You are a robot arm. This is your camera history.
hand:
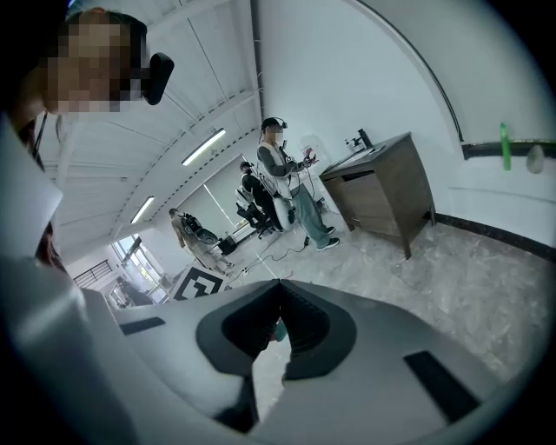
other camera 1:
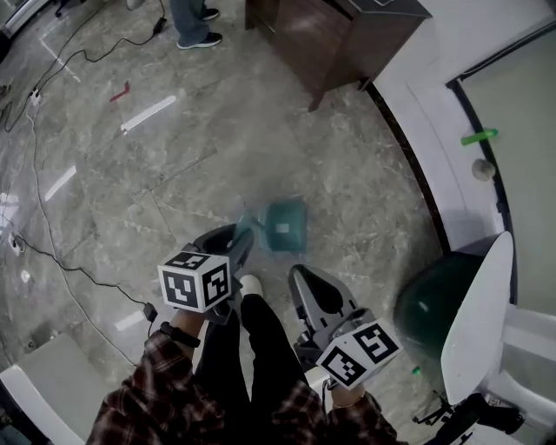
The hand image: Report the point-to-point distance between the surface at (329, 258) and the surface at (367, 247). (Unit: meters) Around 0.41 m.
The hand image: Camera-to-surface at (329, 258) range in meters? Around 1.33 m.
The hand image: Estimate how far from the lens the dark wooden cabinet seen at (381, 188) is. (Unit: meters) Around 0.64 m.
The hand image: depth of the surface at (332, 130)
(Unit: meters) Around 1.38 m.
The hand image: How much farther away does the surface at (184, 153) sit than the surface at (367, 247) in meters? Around 1.67 m.
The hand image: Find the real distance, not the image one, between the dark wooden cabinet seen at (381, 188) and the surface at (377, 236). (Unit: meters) Around 0.70 m.
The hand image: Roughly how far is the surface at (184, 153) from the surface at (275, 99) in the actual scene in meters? Around 2.55 m.
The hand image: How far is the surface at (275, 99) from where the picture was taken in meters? Around 2.01 m.
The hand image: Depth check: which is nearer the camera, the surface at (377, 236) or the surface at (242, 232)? The surface at (377, 236).
